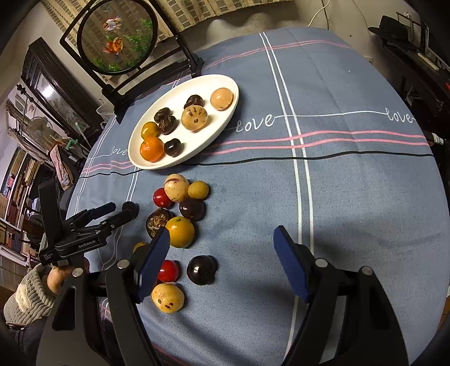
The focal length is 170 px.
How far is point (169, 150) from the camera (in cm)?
27.5
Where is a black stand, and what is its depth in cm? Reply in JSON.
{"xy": [193, 62], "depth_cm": 41.5}
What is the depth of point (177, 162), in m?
0.253
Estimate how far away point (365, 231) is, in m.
0.127
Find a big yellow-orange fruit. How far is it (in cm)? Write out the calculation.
Pixel: (182, 230)
Opposite edges: (176, 216), (185, 247)
Size in the image = sqrt((185 - 176)**2 + (247 - 216)**2) = 32 px
Actual size ~ 3.8 cm
Depth = focal length * actual size / size in the image = 170 * 3.8 / 32 = 20.2 cm
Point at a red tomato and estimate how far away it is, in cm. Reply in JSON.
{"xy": [161, 200], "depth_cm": 23.9}
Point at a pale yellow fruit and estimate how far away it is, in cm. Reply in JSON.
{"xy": [168, 296], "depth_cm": 15.9}
